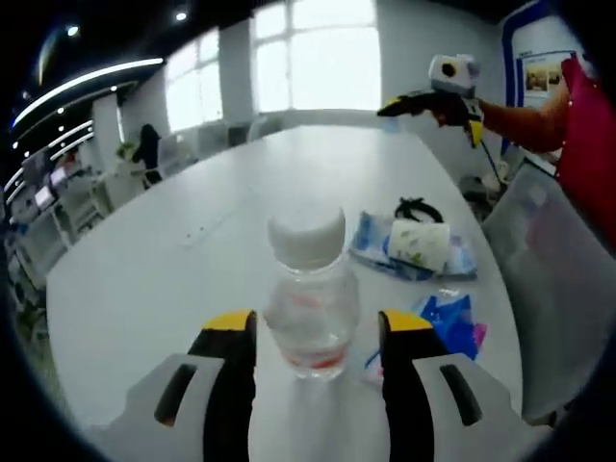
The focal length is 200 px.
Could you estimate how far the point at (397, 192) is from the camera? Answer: About 20 in
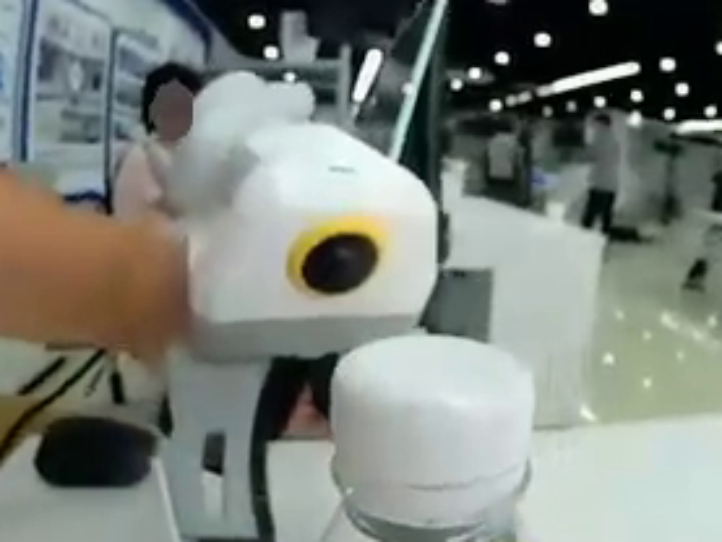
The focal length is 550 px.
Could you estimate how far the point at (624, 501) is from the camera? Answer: About 12 in
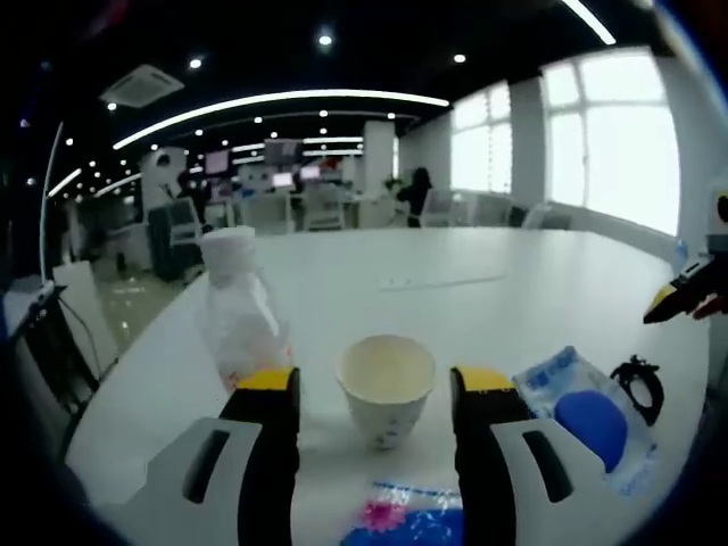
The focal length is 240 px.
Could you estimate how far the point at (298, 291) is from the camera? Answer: About 18 in
